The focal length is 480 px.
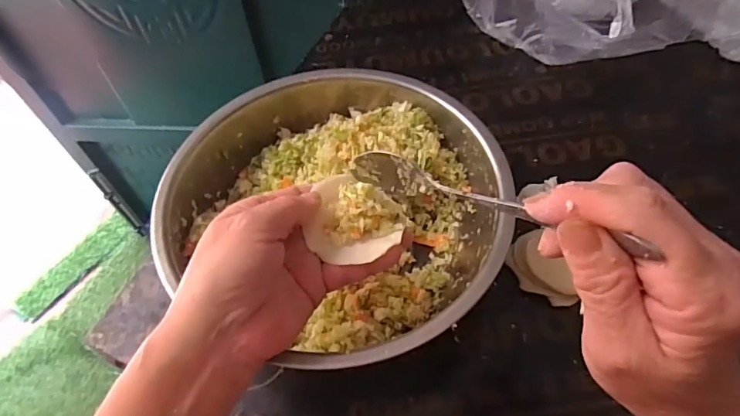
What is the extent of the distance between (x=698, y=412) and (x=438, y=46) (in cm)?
45.2

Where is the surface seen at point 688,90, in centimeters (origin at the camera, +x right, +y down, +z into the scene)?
(33.0, -12.1, 49.6)

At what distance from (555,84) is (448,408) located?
350mm

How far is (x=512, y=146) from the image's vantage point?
1.530 feet

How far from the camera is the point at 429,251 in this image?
405mm

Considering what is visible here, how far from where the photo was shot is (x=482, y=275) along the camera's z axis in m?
0.301

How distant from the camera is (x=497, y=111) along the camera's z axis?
49.1cm

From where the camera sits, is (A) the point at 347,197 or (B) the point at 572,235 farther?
(A) the point at 347,197

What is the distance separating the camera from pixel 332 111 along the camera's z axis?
1.431 feet

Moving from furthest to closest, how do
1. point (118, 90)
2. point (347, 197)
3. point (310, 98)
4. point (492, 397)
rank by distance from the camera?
point (118, 90), point (310, 98), point (492, 397), point (347, 197)

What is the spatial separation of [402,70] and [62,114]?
817mm

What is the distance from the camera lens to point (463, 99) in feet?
1.644

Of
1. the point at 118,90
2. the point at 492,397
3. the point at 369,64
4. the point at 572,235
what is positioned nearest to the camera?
the point at 572,235

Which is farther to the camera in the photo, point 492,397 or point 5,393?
point 5,393

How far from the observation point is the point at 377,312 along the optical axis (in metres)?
0.348

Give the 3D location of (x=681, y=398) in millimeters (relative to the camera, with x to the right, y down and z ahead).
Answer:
(122, 75, 187)

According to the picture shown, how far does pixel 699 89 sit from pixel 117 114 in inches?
42.21

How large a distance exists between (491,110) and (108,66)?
0.728 metres

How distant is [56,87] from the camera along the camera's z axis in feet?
3.147

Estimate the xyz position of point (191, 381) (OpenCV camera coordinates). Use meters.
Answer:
(-0.090, 0.087, 0.240)

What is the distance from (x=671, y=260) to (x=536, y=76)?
0.389 metres

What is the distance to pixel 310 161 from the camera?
40.4 centimetres

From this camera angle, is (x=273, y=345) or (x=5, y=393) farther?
(x=5, y=393)
